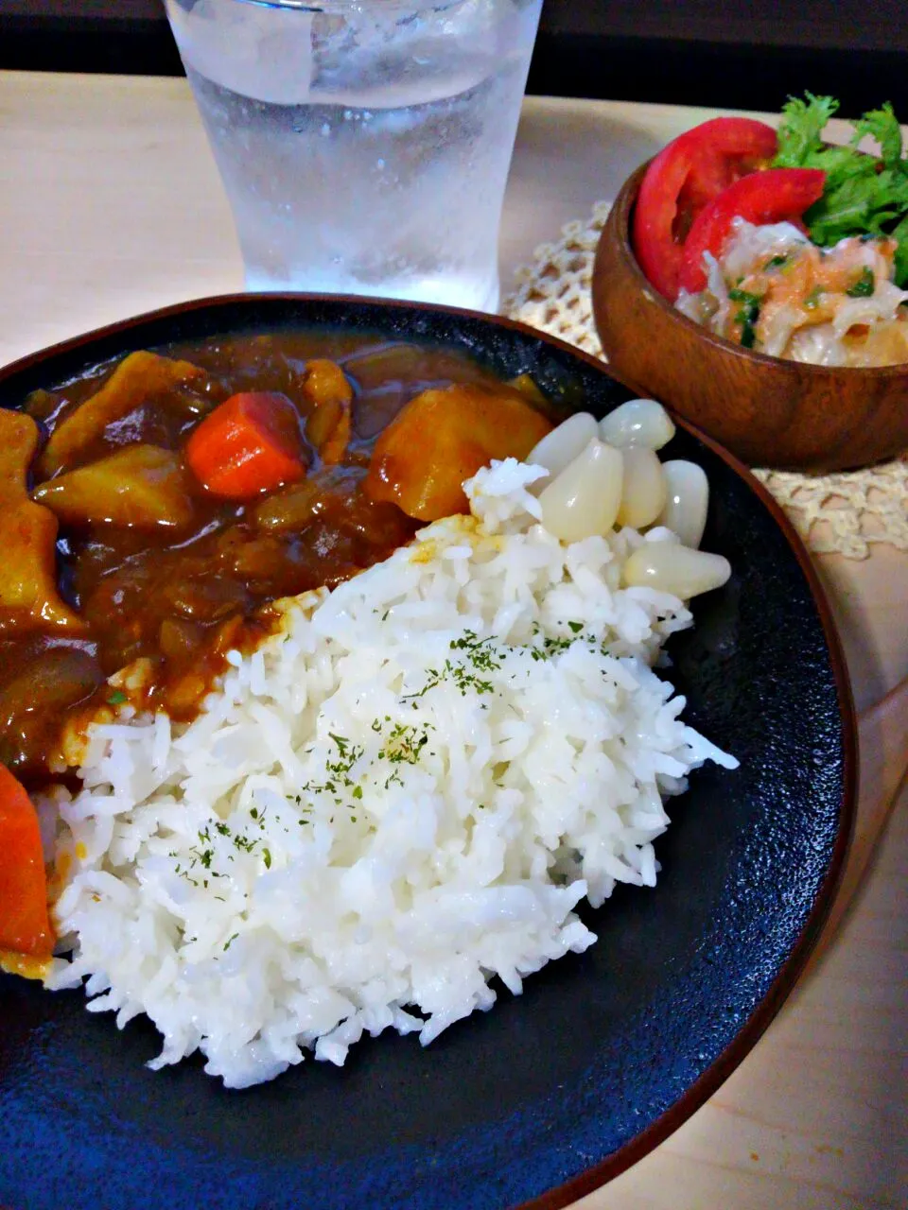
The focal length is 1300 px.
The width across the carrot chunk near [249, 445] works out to 2.5 centimetres.
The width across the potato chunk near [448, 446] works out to 3.2 centimetres.
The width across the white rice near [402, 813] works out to 10.0 centimetres.
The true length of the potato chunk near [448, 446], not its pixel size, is 4.7 centimetres.
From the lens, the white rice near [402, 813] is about 29.5 centimetres away.
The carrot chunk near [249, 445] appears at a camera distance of 33.3 centimetres.
